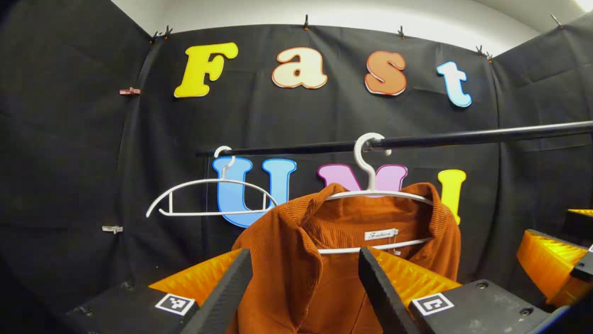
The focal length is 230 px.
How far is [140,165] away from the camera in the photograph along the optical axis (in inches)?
33.43

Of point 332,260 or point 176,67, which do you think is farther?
point 176,67

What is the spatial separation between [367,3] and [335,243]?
188.4cm

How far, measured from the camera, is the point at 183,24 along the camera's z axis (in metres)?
1.340

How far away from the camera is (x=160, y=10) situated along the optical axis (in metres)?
1.277

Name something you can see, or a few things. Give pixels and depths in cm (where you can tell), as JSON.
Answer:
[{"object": "empty white hanger", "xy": [207, 195]}, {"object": "black rail", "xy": [456, 138], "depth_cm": 23.0}, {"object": "black-cloth wall", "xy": [57, 170]}]

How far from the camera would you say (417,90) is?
0.859m

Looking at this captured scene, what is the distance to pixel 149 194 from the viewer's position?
849 millimetres

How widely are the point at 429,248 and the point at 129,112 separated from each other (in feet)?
4.015

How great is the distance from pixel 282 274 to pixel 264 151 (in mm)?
280

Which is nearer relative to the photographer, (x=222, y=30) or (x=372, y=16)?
(x=222, y=30)

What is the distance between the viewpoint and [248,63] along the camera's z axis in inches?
35.22

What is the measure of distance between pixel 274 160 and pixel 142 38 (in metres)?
1.068

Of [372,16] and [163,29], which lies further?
[372,16]

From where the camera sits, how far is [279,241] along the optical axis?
0.291 metres

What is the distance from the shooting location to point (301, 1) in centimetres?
131.9

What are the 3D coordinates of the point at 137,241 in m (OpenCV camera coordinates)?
(-0.738, 0.410, 0.817)

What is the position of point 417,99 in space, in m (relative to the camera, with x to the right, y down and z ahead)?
(0.532, -0.330, 0.860)
